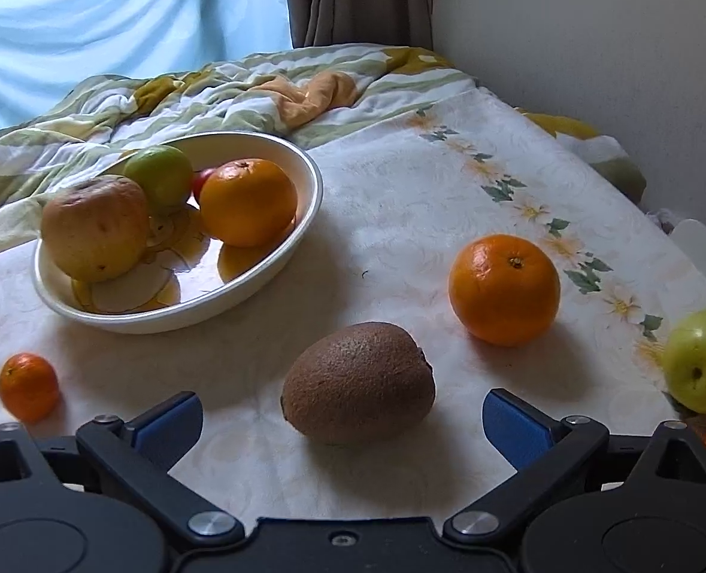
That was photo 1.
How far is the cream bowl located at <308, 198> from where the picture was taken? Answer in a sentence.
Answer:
The cream bowl located at <308, 198> appears at a camera distance of 264mm.
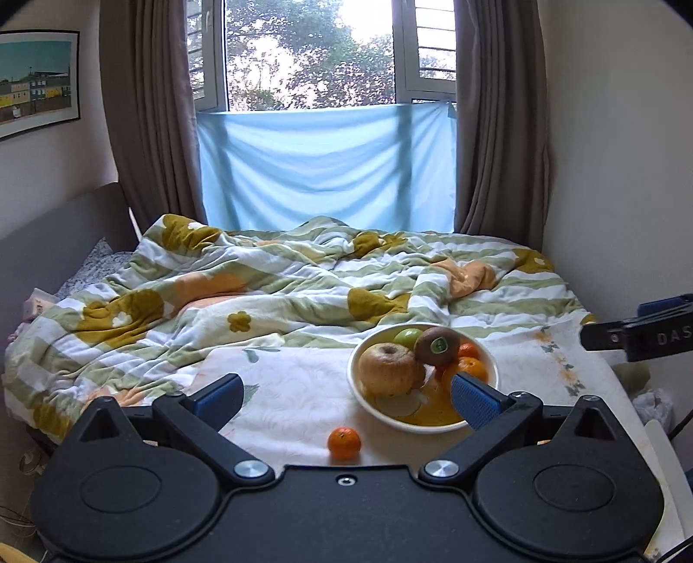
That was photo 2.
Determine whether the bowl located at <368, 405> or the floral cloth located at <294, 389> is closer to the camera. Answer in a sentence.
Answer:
Out of the bowl located at <368, 405> and the floral cloth located at <294, 389>, closest to the camera is the bowl.
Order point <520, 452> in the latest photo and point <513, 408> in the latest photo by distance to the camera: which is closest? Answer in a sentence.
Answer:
Of point <520, 452> in the latest photo and point <513, 408> in the latest photo, the lower depth value goes to point <520, 452> in the latest photo.
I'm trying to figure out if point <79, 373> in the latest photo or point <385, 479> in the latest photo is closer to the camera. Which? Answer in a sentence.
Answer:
Of point <79, 373> in the latest photo and point <385, 479> in the latest photo, the one in front from the camera's view is point <385, 479> in the latest photo.
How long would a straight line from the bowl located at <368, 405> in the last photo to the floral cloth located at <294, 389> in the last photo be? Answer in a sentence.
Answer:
As the crow flies, the bowl located at <368, 405> in the last photo to the floral cloth located at <294, 389> in the last photo is 114mm.
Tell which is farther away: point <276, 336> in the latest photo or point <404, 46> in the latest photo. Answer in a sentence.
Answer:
Seen from the camera, of point <276, 336> in the latest photo and point <404, 46> in the latest photo the further one is point <404, 46> in the latest photo.
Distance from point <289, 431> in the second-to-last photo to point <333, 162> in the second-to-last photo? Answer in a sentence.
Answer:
The Euclidean distance from point <333, 162> in the second-to-last photo to point <289, 431> in the second-to-last photo measures 227mm.
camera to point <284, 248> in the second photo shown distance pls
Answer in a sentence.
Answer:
The camera is separated from point <284, 248> in the second photo shown by 1064mm.
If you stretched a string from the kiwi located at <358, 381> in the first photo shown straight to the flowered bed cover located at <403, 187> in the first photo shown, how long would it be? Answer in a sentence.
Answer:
distance from the kiwi located at <358, 381> in the first photo shown to the flowered bed cover located at <403, 187> in the first photo shown is roughly 188mm
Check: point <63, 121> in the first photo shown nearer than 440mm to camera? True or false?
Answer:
False.
